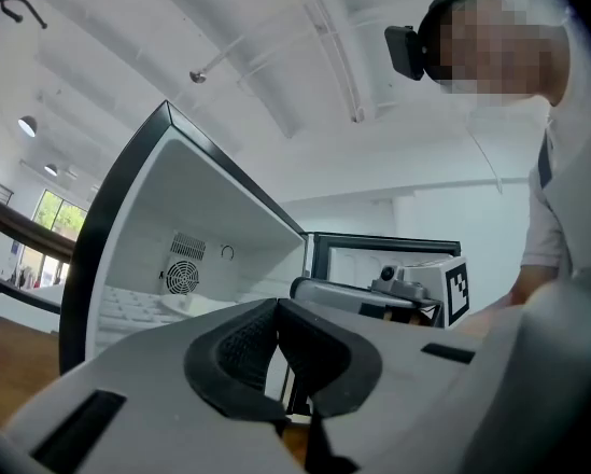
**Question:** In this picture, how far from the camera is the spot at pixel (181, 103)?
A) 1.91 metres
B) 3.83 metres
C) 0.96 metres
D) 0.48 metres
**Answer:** A)

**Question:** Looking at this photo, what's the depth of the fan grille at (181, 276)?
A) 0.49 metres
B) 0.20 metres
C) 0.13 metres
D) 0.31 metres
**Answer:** D)

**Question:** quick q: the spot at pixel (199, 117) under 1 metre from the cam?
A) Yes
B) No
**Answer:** B)

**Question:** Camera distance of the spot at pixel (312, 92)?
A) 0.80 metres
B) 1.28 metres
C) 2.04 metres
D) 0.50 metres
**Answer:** C)

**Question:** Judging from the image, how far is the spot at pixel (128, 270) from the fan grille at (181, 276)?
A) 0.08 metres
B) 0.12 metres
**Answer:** B)

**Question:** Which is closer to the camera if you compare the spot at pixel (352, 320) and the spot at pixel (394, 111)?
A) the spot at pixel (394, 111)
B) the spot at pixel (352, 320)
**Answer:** B)

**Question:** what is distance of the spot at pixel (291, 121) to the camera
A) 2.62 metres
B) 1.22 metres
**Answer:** A)

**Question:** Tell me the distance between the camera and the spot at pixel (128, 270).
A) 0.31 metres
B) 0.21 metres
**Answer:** B)

